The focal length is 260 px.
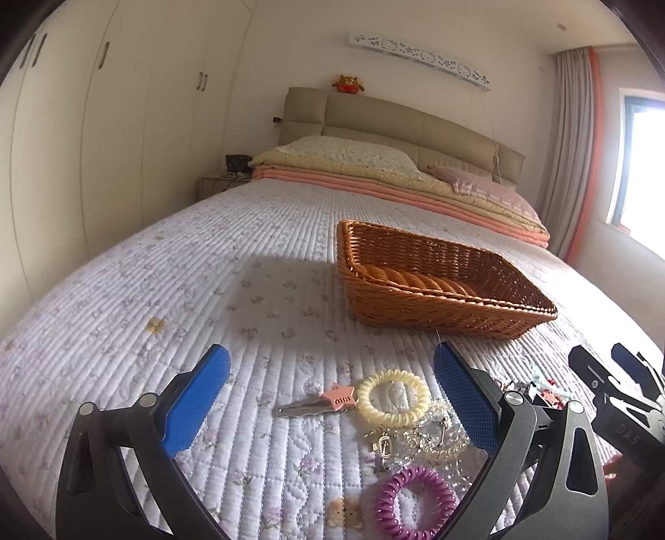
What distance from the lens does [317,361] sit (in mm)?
201

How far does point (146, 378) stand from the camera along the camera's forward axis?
0.140 metres

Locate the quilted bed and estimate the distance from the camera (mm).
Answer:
(166, 291), 236 mm

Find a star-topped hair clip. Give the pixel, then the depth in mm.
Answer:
[318,403], 159 mm

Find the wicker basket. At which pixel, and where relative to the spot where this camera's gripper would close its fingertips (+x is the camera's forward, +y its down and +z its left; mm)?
(441, 312), offset (95, 0, -103)

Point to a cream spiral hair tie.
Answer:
(393,398)

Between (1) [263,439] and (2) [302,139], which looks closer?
(1) [263,439]

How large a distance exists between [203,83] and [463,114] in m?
1.888

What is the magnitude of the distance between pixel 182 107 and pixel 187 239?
1332 mm

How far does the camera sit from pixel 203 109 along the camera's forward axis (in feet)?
4.190

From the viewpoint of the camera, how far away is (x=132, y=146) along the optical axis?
813 millimetres

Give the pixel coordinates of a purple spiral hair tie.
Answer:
[416,503]

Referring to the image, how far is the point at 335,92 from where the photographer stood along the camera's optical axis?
4.735 feet

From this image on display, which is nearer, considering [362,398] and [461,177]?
[362,398]

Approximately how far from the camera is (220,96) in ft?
4.620

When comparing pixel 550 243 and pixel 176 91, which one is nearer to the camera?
pixel 176 91

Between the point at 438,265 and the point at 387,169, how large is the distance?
0.896 m

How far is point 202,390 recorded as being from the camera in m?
0.083

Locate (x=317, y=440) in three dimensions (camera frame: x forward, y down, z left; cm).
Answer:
(13.6, 10.4, 0.9)

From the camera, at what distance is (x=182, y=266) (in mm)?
285

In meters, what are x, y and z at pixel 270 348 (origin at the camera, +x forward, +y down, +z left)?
(0.203, 0.061, 0.051)

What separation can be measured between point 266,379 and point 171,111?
5.008 feet
